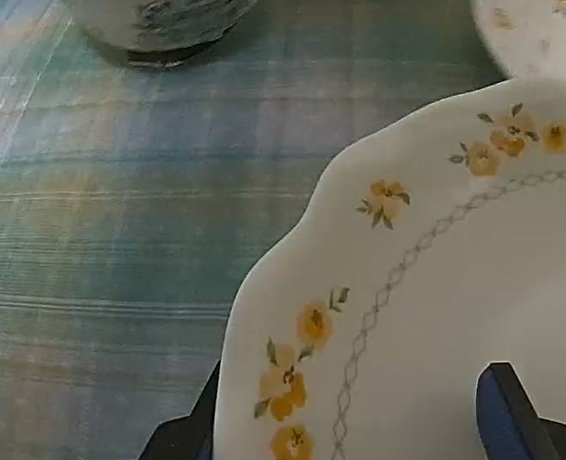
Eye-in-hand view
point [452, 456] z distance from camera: 11.0 centimetres
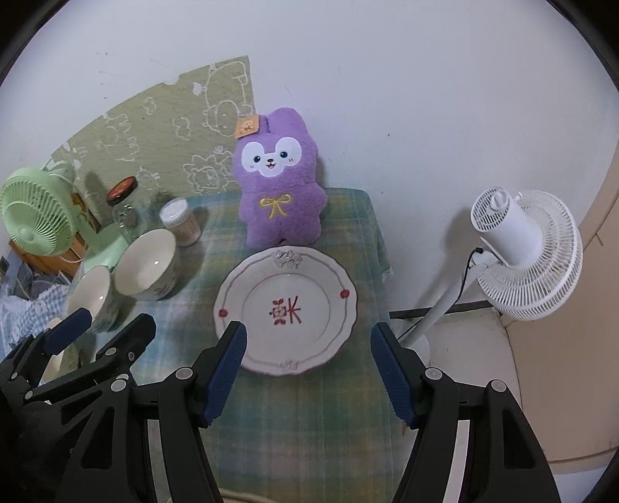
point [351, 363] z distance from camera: 25.8 centimetres
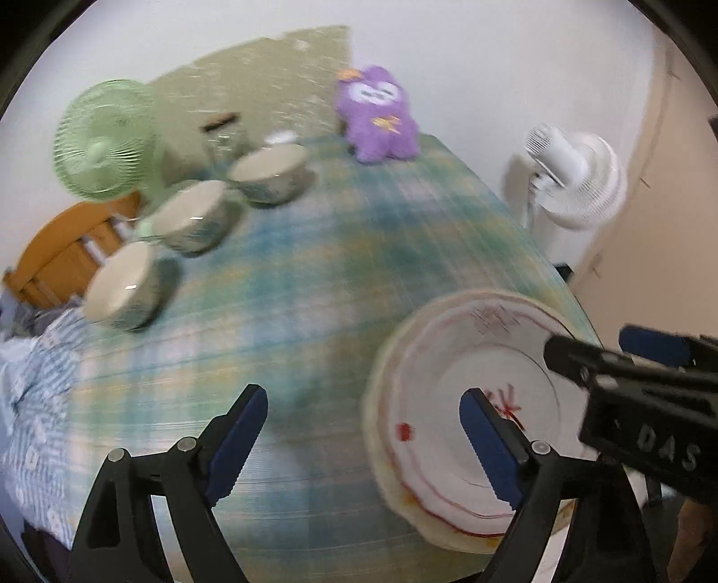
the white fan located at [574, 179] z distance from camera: 45.2 centimetres
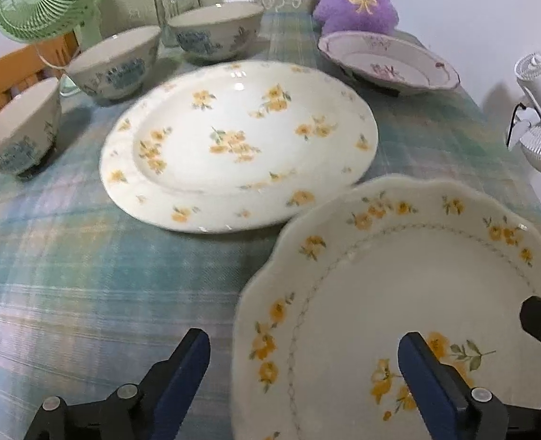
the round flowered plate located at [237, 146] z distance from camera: 22.1 centimetres
